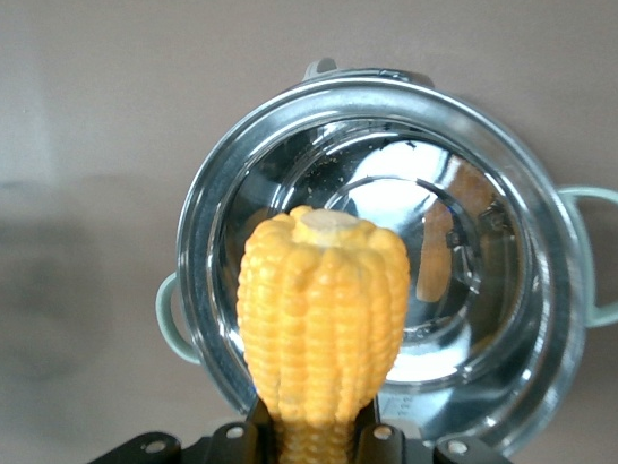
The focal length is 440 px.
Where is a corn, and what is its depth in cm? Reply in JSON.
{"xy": [324, 274], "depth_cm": 11.3}
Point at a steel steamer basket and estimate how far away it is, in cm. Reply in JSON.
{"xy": [346, 165], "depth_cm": 30.5}
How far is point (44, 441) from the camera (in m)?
0.589
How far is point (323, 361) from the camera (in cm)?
11.5
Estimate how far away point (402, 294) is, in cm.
12.1
